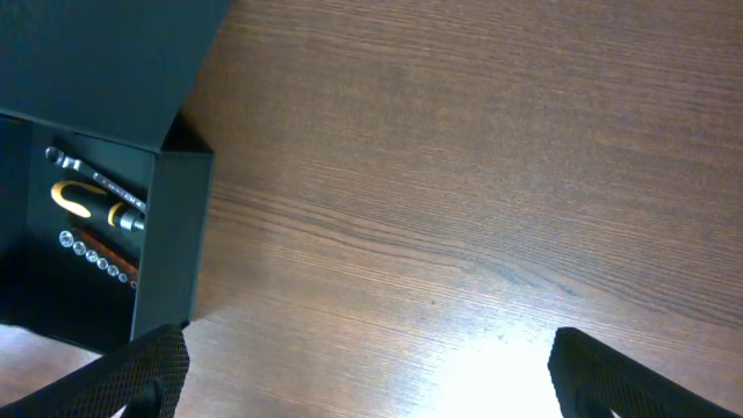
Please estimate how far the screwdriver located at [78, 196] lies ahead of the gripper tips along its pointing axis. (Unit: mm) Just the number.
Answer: 253
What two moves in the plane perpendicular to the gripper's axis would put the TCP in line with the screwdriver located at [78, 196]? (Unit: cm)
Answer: left by 27.8 / down by 6.7
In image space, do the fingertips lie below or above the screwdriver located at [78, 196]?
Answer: below
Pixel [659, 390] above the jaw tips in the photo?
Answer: no
